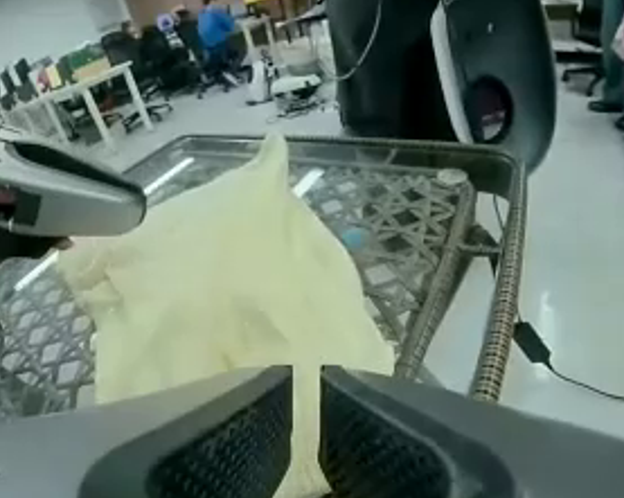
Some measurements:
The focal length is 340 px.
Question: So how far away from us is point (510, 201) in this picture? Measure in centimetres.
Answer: 29.9 cm

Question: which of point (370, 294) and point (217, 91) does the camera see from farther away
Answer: point (217, 91)

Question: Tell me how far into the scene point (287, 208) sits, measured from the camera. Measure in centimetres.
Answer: 32.6 cm

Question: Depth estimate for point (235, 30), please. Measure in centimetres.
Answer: 380.1 cm

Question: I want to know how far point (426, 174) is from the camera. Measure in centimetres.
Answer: 37.5 cm

